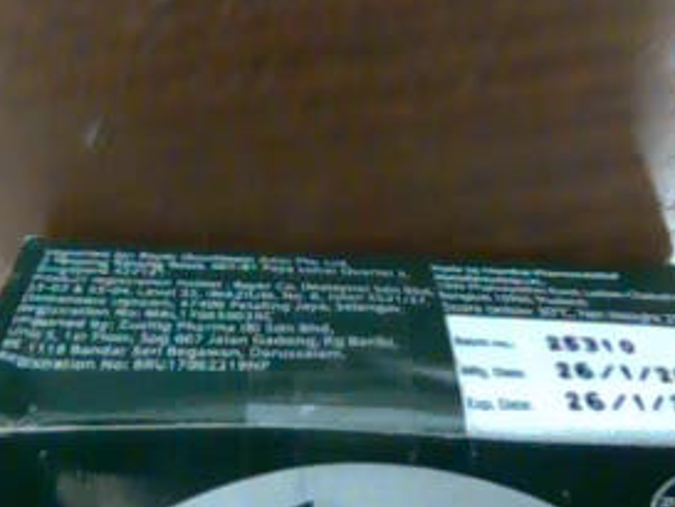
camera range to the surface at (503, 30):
0.067 m
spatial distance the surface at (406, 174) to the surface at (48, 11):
0.034 m
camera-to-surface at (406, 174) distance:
0.074 m
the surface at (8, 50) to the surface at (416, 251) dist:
0.041 m
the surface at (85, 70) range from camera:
0.068 m
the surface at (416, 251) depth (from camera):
0.079 m
